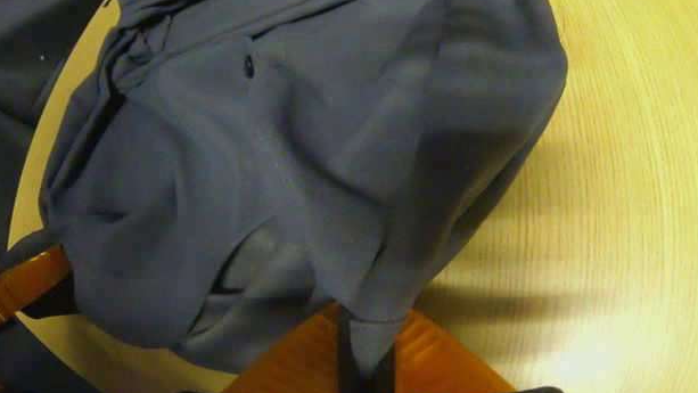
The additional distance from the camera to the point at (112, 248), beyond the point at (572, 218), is 0.069 metres.
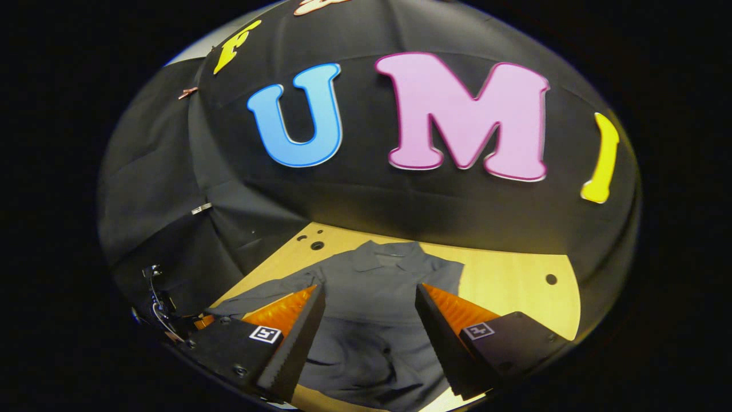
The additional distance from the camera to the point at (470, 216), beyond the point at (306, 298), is 0.329 metres.
